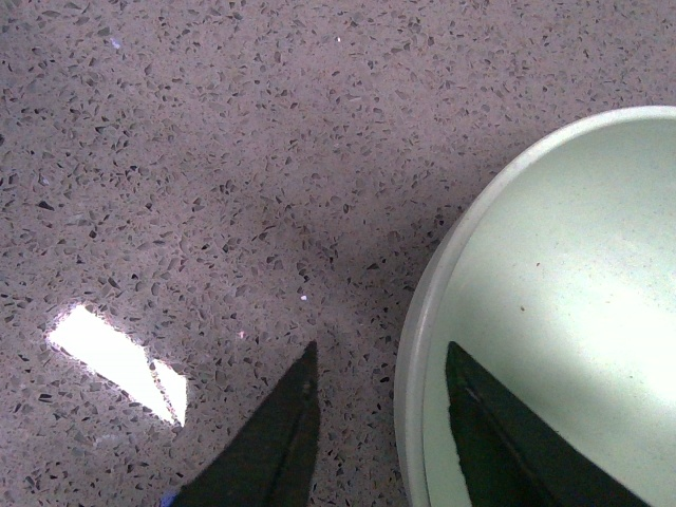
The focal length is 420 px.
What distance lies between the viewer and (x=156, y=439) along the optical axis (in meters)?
0.115

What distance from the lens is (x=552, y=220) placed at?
0.408 ft

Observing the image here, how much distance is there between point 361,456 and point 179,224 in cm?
8.8

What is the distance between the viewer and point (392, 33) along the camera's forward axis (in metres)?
0.150

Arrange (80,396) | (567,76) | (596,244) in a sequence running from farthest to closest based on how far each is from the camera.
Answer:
1. (567,76)
2. (596,244)
3. (80,396)

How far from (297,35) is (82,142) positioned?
0.252ft

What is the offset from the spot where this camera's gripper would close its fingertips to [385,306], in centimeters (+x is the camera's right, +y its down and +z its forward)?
(0.7, -0.7, 3.2)

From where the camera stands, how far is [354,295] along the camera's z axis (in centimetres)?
13.1

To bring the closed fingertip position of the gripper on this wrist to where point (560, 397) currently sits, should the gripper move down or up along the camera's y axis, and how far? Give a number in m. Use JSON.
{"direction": "down", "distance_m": 0.023}

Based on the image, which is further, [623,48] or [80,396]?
[623,48]

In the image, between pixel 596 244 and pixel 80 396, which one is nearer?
pixel 80 396

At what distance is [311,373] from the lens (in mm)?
87

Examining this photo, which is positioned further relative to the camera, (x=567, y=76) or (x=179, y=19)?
(x=567, y=76)

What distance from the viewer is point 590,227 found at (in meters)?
0.129

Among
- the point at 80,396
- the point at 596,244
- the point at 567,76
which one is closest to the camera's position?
the point at 80,396

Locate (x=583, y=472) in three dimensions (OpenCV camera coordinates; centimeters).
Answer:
(3.6, 3.2, 6.2)

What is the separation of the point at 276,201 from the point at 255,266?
0.071 feet

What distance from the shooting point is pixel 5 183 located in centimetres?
11.9

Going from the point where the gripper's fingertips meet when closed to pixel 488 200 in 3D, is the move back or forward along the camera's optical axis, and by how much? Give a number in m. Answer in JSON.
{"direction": "back", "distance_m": 0.021}

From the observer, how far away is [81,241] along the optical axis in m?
0.120

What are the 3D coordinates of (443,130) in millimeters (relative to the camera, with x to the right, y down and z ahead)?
(37, -45, 147)

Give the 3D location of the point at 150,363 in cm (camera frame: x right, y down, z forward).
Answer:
(-5.3, 2.9, 11.7)

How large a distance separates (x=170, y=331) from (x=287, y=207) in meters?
0.050

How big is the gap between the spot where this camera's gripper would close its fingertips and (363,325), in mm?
30

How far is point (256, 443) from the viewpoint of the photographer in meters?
0.067

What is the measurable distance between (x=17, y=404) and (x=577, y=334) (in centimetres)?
16.7

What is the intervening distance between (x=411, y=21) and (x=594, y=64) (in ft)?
0.247
